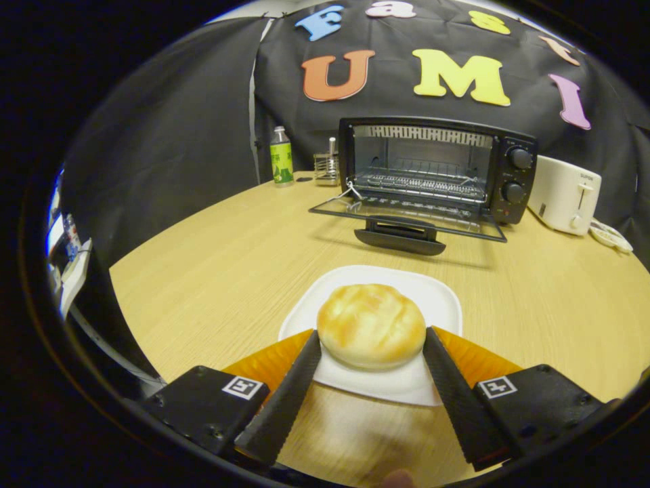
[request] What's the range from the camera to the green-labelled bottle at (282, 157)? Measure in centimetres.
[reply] Looks like 56.4 centimetres.
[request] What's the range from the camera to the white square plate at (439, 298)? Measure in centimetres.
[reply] Looks like 18.2 centimetres.
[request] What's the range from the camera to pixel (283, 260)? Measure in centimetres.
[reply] Looks like 28.8 centimetres.
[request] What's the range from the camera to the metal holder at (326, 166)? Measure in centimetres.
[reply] Looks like 55.0 centimetres.
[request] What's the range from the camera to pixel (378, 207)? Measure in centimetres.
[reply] Looks like 39.9 centimetres.
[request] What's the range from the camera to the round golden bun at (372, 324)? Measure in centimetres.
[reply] Looks like 11.8 centimetres.
